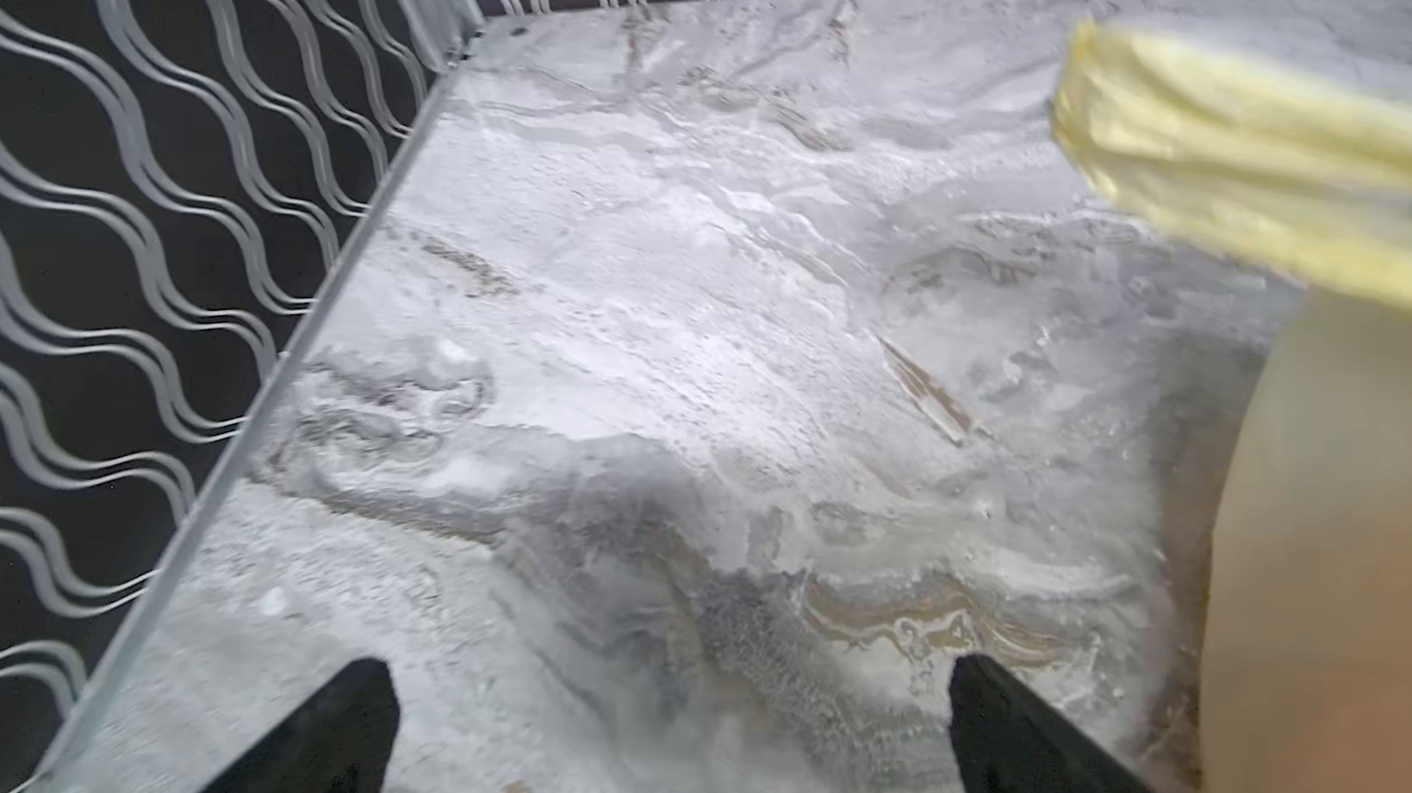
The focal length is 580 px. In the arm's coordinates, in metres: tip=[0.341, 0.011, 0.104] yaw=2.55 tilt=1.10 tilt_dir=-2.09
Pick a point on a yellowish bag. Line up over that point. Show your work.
Yellowish bag: pixel (1175, 102)
Where the gripper would land: (726, 748)
Offset right in the picture ~ 0.095 m
Offset up in the picture ~ 0.082 m
Picture right, in the arm's axes = (cos(yaw), sin(yaw)) = (cos(2.55), sin(2.55)) = (-0.830, 0.558)
Picture up, in the arm's axes = (-sin(yaw), cos(yaw)) = (-0.558, -0.830)
Move = offset right * picture right + offset up * picture up = 0.095 * (-0.830, 0.558) + 0.082 * (-0.558, -0.830) = (-0.125, -0.015) m
New position = tip + move = (0.341, 0.011) + (-0.125, -0.015) = (0.216, -0.004) m
Distance to move = sqrt((-0.125)**2 + (-0.015)**2) = 0.126 m
Lined up before moving (within 0.02 m)? 0.126 >= 0.02, so no
